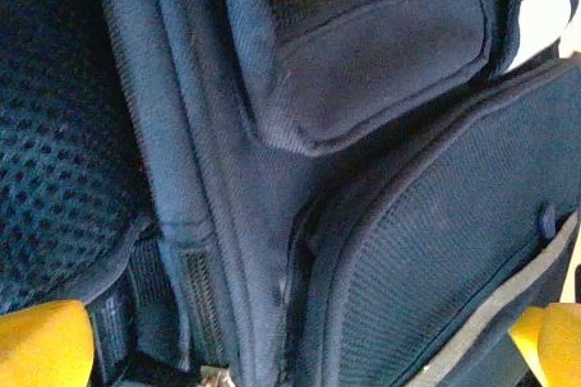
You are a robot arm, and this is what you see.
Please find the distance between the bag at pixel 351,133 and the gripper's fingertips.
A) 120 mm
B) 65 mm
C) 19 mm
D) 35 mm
B
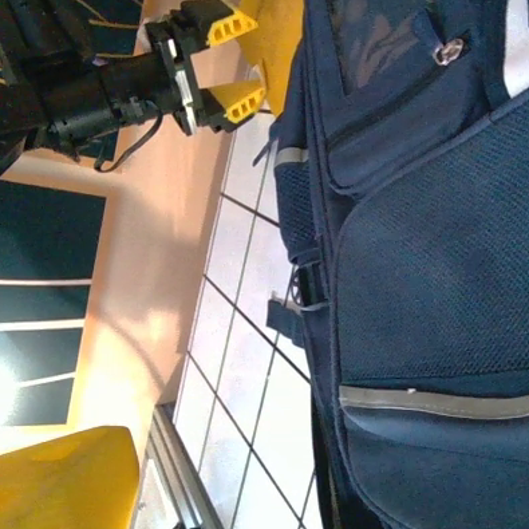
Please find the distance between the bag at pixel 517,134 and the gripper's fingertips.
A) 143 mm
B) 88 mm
A
